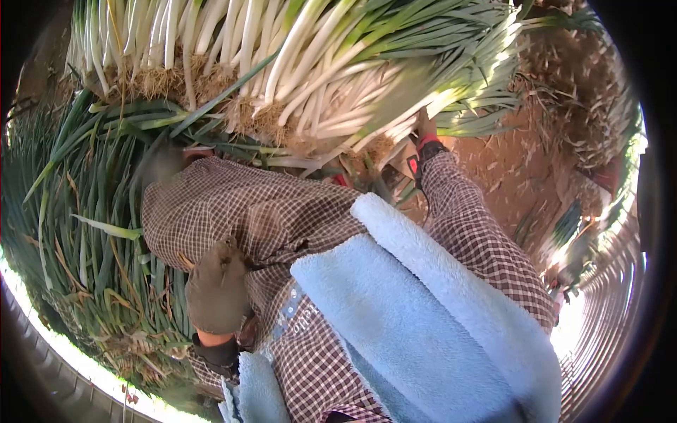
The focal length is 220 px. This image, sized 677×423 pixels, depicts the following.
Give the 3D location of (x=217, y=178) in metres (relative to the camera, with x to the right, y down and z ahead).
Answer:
(-0.248, -0.057, 0.457)

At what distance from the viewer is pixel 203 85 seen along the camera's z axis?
354 millimetres

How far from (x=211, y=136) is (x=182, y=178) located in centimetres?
23.2

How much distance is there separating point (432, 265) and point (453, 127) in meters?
0.776

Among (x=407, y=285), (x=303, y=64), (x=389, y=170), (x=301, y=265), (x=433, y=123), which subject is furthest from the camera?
(x=389, y=170)

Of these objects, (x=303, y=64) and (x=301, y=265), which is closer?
(x=301, y=265)

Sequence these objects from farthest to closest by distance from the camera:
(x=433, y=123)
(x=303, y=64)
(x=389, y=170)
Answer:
(x=389, y=170)
(x=433, y=123)
(x=303, y=64)

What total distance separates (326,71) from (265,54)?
0.121 meters

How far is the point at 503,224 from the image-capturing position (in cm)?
104.2

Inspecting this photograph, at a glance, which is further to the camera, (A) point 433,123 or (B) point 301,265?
(A) point 433,123

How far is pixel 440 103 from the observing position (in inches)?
20.06

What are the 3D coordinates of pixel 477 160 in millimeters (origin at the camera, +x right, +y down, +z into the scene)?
(700, -197, 796)

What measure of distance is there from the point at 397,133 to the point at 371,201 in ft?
1.506

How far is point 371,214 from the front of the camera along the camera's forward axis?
15.7cm

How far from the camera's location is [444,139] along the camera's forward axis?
2.377 feet

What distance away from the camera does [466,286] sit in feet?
0.295

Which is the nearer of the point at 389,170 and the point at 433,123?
the point at 433,123

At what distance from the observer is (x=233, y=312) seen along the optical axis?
0.728 feet

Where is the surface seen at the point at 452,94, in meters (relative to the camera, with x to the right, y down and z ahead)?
(0.385, -0.324, 0.505)

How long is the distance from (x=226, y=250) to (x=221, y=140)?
0.483 m

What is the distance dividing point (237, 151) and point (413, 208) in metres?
0.722

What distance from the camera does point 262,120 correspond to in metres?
0.412

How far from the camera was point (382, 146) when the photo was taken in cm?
55.8
